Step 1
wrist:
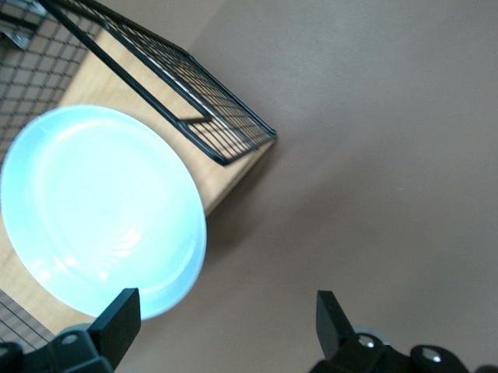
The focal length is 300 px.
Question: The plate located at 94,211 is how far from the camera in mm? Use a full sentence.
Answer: The distance from the camera to the plate located at 94,211 is 268 millimetres.

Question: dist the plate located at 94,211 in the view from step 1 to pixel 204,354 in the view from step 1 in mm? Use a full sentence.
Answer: distance from the plate located at 94,211 in the view from step 1 to pixel 204,354 in the view from step 1 is roughly 340 millimetres

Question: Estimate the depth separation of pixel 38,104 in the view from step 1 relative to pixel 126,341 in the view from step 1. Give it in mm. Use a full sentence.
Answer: With pixel 126,341 in the view from step 1 set to zero depth, pixel 38,104 in the view from step 1 sits at 298 millimetres.

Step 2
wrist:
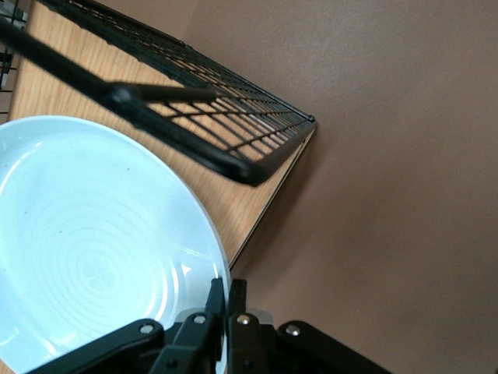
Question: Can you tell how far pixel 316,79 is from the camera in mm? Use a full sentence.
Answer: The camera depth at pixel 316,79 is 278 millimetres.

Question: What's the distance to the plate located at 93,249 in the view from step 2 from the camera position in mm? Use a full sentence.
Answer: Measured from the camera, the plate located at 93,249 in the view from step 2 is 177 millimetres away.

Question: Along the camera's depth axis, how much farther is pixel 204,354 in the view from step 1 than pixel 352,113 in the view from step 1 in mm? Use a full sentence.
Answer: Compared with pixel 352,113 in the view from step 1, pixel 204,354 in the view from step 1 is farther from the lens by 125 millimetres.

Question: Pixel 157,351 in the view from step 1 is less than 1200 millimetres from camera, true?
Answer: Yep

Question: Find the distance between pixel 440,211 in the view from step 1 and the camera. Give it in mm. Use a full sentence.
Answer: The range from the camera to pixel 440,211 in the view from step 1 is 369 millimetres.

